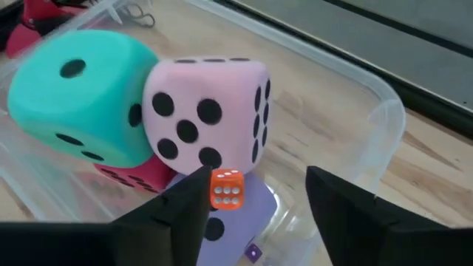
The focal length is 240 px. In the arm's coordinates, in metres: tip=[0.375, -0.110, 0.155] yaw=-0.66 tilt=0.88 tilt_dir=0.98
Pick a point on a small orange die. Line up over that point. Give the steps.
Small orange die: pixel (227, 182)
Going straight down, the gripper lands at: (259, 213)
Offset right in the image ~ -0.015 m
Offset up in the image ~ -0.004 m
Image right, in the arm's axes = (cos(yaw), sin(yaw)) = (cos(-0.66), sin(-0.66)) = (0.790, -0.613)
Image up, in the arm's axes = (-sin(yaw), cos(yaw)) = (0.613, 0.790)
Move = offset right * image right + offset up * image up = -0.015 * (0.790, -0.613) + (-0.004) * (0.613, 0.790) = (-0.014, 0.006) m
New position = tip + move = (0.375, -0.110) + (-0.014, 0.006) = (0.361, -0.104) m
Distance to move = sqrt((-0.014)**2 + 0.006**2) = 0.015 m
Lined up already (within 0.02 m)? 0.015 < 0.02, so yes
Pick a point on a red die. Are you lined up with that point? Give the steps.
Red die: pixel (148, 177)
Going straight down, the gripper lands at: (259, 213)
Offset right in the image ~ -0.100 m
Offset up in the image ~ 0.035 m
Image right, in the arm's axes = (cos(yaw), sin(yaw)) = (cos(-0.66), sin(-0.66)) = (0.790, -0.613)
Image up, in the arm's axes = (-sin(yaw), cos(yaw)) = (0.613, 0.790)
Move = offset right * image right + offset up * image up = -0.100 * (0.790, -0.613) + 0.035 * (0.613, 0.790) = (-0.058, 0.089) m
New position = tip + move = (0.375, -0.110) + (-0.058, 0.089) = (0.317, -0.021) m
Distance to move = sqrt((-0.058)**2 + 0.089**2) = 0.106 m
Lined up (within 0.02 m)? 0.106 >= 0.02, so no
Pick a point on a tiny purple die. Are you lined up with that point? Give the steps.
Tiny purple die: pixel (253, 253)
Going straight down, the gripper lands at: (259, 213)
Offset right in the image ~ -0.007 m
Offset up in the image ~ -0.024 m
Image right, in the arm's axes = (cos(yaw), sin(yaw)) = (cos(-0.66), sin(-0.66)) = (0.790, -0.613)
Image up, in the arm's axes = (-sin(yaw), cos(yaw)) = (0.613, 0.790)
Move = offset right * image right + offset up * image up = -0.007 * (0.790, -0.613) + (-0.024) * (0.613, 0.790) = (-0.020, -0.015) m
New position = tip + move = (0.375, -0.110) + (-0.020, -0.015) = (0.355, -0.125) m
Distance to move = sqrt((-0.020)**2 + (-0.015)**2) = 0.025 m
Lined up (within 0.02 m)? 0.025 >= 0.02, so no
